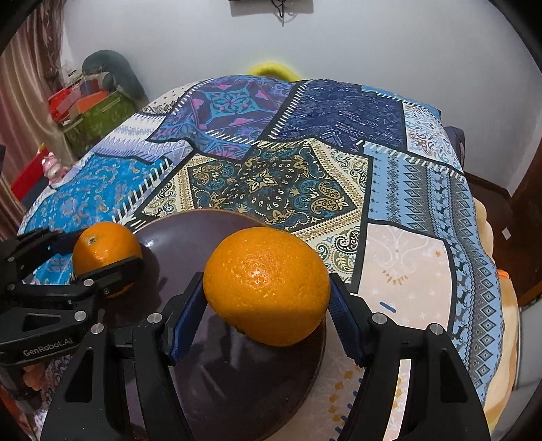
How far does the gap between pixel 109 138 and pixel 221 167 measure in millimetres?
285

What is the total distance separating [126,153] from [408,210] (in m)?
0.413

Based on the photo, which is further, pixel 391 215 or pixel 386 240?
pixel 391 215

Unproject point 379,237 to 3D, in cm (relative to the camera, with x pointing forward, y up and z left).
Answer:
(17.3, -1.5, -9.9)

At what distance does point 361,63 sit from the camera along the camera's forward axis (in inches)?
30.32

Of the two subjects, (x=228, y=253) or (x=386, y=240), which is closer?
(x=228, y=253)

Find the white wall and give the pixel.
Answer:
(373, 40)

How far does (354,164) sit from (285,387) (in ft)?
0.764

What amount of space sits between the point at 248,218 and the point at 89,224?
21.4 cm

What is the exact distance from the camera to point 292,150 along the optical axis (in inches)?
9.57

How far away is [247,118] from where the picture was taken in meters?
0.321

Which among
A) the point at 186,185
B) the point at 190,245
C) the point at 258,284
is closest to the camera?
the point at 258,284

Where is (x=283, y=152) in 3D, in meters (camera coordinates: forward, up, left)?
(0.248, 0.083, -0.015)

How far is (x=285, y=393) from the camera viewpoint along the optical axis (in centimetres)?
8.9

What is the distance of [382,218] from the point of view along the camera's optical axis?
0.624 feet

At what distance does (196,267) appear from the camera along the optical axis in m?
0.155

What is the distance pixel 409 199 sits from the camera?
0.207 metres

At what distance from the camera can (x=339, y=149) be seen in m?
0.248
